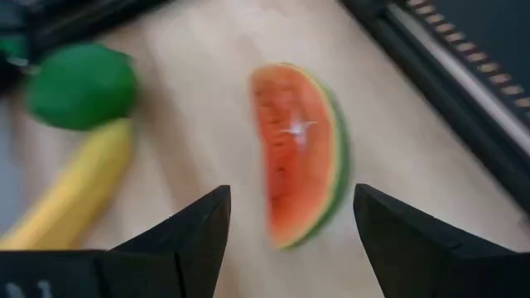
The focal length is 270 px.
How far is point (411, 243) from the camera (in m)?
0.068
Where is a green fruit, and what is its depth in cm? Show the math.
Position in the image: (84, 86)
Edge pixels: (82, 44), (82, 129)
Apparent size = 129 - 44 = 85 px
Actual size ≈ 6.9 cm
Distance = focal length · actual size / apparent size = 270 · 6.9 / 85 = 21.9 cm
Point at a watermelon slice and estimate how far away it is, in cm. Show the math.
Position in the image: (301, 121)
Edge pixels: (293, 65), (315, 233)
Apparent size = √((315 - 293)² + (233 - 65)²) = 169 px
Actual size ≈ 12.7 cm
Distance = focal length · actual size / apparent size = 270 · 12.7 / 169 = 20.3 cm
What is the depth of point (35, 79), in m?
0.205
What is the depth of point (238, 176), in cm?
21.8
